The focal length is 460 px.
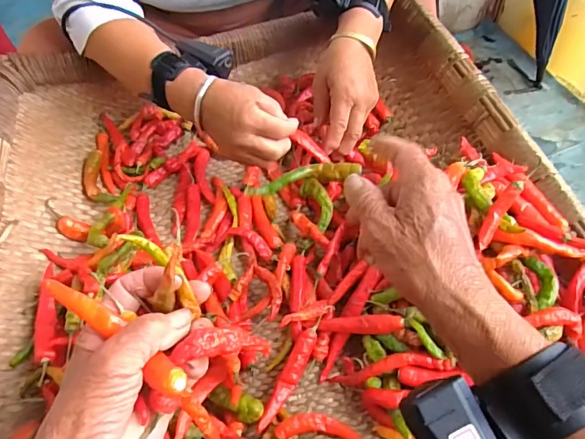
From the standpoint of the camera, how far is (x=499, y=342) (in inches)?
9.12

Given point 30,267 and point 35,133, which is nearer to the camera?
point 30,267

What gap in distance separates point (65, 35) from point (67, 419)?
0.502 meters

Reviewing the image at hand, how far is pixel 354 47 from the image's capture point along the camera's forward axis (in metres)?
0.527

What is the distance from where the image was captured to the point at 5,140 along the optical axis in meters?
0.535

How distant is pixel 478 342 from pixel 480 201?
186mm

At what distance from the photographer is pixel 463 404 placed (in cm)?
22.7

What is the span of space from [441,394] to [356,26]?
1.455 feet

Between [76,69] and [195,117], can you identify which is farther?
[76,69]

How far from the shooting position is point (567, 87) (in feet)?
4.093

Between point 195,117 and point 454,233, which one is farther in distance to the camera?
point 195,117

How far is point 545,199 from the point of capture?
45.0 centimetres

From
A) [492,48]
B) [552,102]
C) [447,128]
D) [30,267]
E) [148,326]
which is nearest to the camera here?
[148,326]

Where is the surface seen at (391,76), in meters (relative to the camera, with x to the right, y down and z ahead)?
(0.138, -0.198, 0.641)

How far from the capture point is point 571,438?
8.44 inches

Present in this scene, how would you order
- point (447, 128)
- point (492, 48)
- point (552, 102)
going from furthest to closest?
1. point (492, 48)
2. point (552, 102)
3. point (447, 128)

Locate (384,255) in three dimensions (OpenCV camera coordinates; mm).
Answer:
(54, 21, 272)

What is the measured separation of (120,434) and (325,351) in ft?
0.752

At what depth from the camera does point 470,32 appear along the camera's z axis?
1404 millimetres

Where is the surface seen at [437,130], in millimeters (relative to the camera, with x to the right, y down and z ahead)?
(182, -111, 578)

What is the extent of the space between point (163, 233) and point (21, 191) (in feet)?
0.534

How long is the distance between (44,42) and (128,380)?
52.5 centimetres

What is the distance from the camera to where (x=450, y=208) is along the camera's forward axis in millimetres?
277
